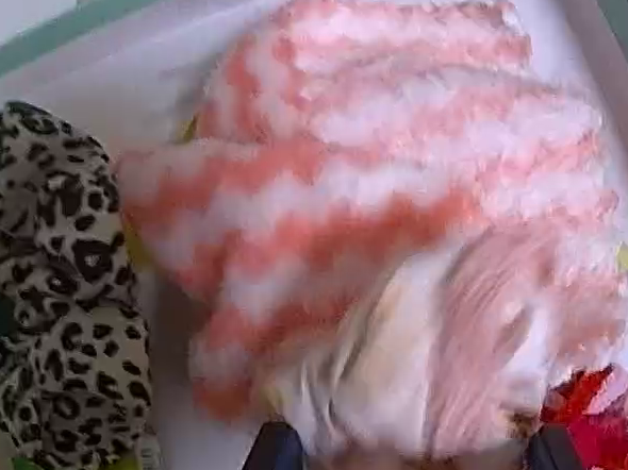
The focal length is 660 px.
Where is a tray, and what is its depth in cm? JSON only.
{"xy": [119, 64], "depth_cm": 22.2}
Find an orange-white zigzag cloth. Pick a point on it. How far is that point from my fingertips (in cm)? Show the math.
Where the fingertips would meet: pixel (412, 448), depth ≈ 12.9 cm
Orange-white zigzag cloth: pixel (267, 184), depth ≈ 13.9 cm
Ahead = object depth − fingertip depth = 13.9 − 12.9 = 1.0 cm
Right of the fingertips ≈ -3.1 cm
Down from the fingertips ≈ -5.5 cm
Straight-line distance = √(ahead² + right² + down²) = √(1.0² + (-3.1)² + (-5.5)²) = 6.4 cm
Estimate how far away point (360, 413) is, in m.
0.12
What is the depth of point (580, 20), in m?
0.20
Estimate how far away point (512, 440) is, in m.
0.12
